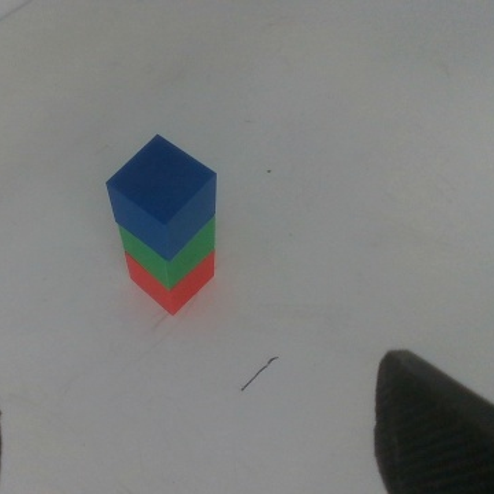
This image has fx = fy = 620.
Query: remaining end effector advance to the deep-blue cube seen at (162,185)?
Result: around 0.276m
